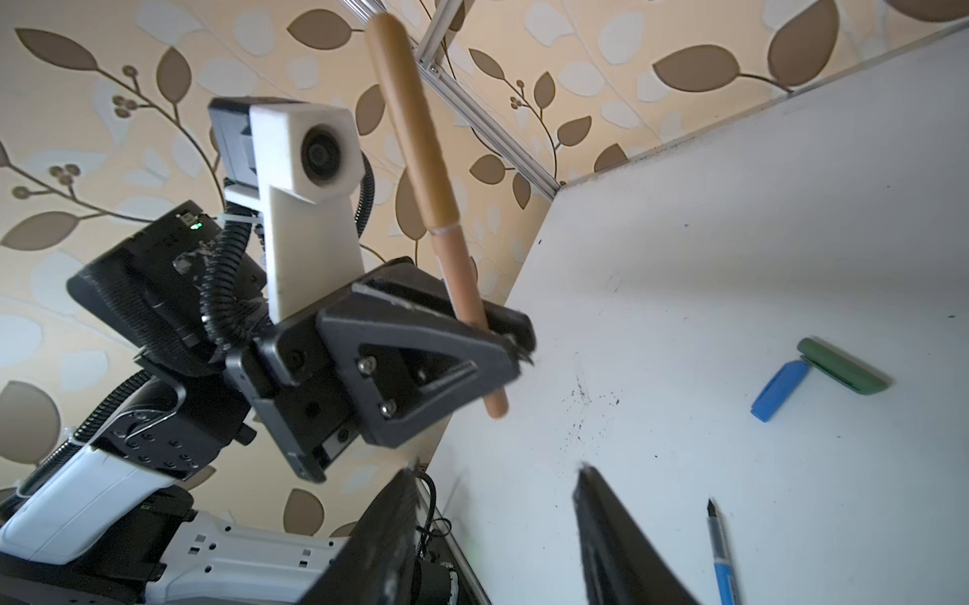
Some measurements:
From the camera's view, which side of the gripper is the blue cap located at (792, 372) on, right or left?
right

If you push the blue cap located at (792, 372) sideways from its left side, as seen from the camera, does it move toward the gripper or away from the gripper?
away from the gripper

